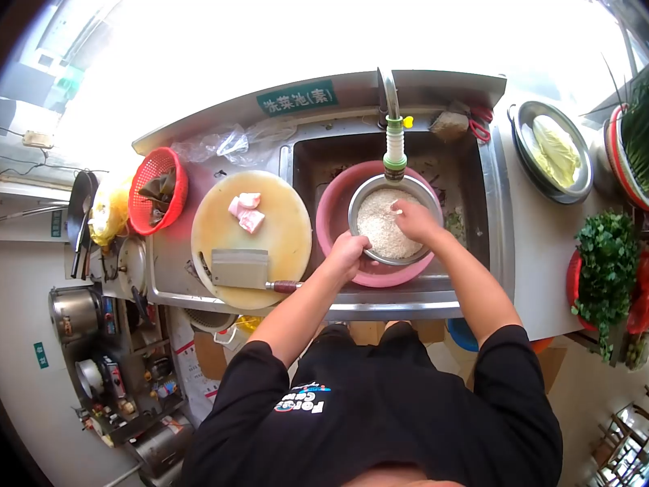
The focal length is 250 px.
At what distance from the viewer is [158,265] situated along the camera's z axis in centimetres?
74.9

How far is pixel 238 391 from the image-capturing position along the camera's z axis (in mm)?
277

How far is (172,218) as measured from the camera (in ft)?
2.17

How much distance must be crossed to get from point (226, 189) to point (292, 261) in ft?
0.91

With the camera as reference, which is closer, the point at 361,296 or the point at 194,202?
the point at 361,296

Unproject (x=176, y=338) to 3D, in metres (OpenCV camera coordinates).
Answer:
(-1.211, 0.749, 1.663)

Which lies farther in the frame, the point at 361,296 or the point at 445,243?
the point at 361,296

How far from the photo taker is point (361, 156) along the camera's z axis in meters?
1.04

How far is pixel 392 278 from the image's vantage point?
672 mm

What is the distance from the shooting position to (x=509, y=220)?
50.6 centimetres

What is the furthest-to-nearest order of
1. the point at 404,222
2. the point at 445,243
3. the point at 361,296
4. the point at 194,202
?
the point at 194,202, the point at 361,296, the point at 404,222, the point at 445,243

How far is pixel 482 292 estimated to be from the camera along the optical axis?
0.32m

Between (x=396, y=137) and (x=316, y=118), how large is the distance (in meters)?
0.32

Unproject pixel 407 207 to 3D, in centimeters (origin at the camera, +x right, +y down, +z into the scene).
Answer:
(16.4, -7.4, 48.1)

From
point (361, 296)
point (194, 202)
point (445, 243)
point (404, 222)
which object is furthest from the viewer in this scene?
point (194, 202)

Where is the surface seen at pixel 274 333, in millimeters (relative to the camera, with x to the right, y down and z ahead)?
(-79, 138, 367)

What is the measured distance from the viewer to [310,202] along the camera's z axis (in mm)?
818

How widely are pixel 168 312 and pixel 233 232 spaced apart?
1540 mm

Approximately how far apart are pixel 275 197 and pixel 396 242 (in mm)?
315

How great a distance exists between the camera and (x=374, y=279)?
68.0 centimetres

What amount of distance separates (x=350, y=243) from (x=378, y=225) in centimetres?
12.4

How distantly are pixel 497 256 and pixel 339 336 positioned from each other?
1.678 ft
